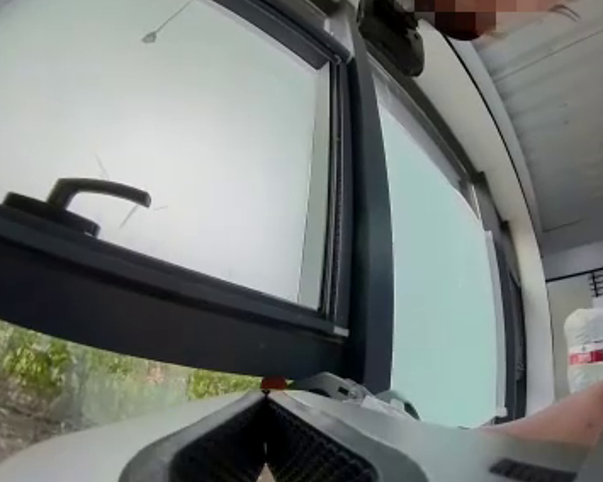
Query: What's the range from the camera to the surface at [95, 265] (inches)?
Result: 7.8 in
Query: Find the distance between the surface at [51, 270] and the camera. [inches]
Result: 6.8 in
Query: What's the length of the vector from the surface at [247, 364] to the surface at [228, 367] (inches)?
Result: 1.0 in
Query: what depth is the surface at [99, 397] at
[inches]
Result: 8.6 in
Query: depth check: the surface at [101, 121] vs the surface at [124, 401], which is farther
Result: The surface at [101, 121]
